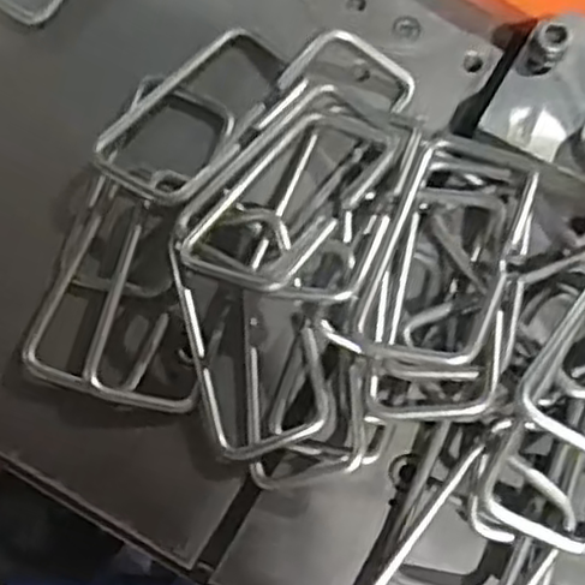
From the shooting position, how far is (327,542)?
324 millimetres

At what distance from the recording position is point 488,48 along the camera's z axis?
1.355ft

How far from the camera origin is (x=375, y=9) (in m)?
0.422

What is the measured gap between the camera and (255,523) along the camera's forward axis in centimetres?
32.6

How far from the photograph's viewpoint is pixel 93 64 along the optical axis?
40.8 centimetres

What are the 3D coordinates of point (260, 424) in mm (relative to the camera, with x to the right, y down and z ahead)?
(-14, 57, 336)

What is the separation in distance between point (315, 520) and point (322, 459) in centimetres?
2.6

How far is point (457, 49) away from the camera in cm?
41.4

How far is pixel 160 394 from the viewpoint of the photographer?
34.4 cm

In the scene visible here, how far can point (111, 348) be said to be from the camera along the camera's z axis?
350 mm

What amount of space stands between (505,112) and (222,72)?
13.1 cm

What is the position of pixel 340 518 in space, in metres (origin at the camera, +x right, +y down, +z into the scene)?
(0.020, 0.095, 0.327)

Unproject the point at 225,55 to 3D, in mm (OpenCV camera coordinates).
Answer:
(-33, -107, 406)

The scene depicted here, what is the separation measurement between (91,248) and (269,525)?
14.5 cm

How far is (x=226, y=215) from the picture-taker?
351 millimetres

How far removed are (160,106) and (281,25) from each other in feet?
0.239

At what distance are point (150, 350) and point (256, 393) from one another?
0.162ft

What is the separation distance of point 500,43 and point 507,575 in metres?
0.248
